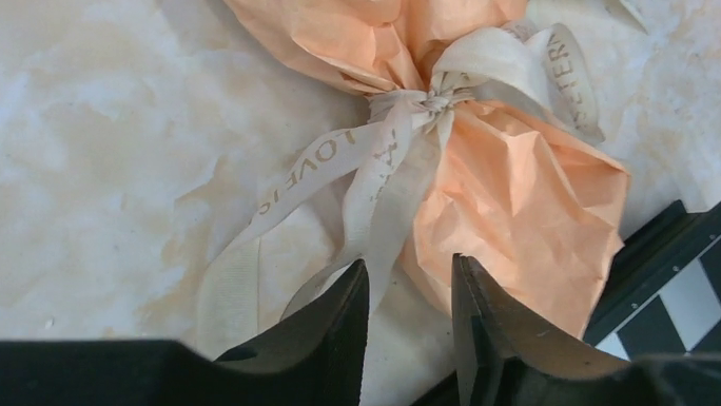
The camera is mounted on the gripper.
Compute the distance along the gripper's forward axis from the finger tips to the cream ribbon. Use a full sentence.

Ignoring sideways offset, the cream ribbon is ahead of the fingertips along the gripper's axis by 2.8 inches.

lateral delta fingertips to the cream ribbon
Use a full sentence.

The sideways correction needed to align the end effector with the cream ribbon is 1.5 inches right.

